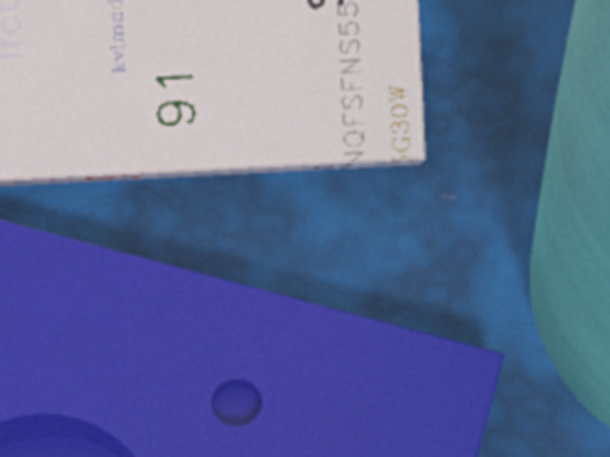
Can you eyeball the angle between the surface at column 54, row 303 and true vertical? about 90 degrees
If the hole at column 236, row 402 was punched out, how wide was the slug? about 1cm
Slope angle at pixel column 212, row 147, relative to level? about 22 degrees
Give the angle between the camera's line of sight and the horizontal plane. about 65 degrees
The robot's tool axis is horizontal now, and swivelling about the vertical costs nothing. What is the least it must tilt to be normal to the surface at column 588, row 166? about 2 degrees
